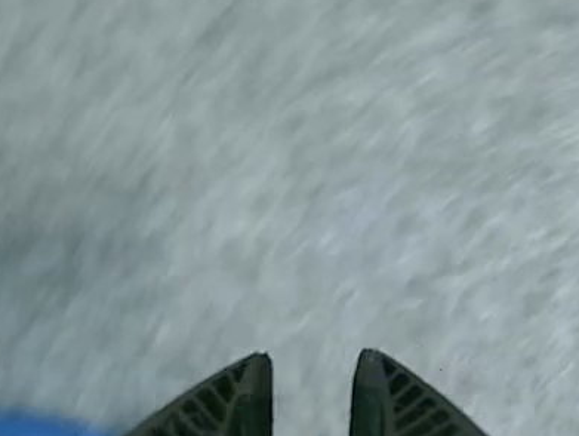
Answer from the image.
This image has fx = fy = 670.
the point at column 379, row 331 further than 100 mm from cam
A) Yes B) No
A
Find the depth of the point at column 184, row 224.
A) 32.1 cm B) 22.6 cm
B
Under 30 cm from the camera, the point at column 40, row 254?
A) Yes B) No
A
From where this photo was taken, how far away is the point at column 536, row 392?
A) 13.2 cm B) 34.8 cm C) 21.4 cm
C
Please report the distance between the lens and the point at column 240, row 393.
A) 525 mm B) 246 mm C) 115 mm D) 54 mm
C
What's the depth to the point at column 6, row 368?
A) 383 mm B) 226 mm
B
